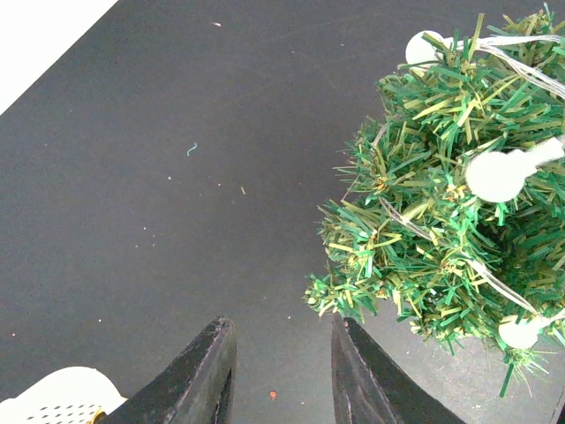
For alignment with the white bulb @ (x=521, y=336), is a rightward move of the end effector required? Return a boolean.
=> true
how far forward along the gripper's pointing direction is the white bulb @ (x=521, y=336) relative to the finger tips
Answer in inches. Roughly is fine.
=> Approx. 2 in.
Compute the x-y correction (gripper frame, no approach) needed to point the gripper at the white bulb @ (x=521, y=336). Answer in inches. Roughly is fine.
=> Right by 4 in, then down by 2 in.
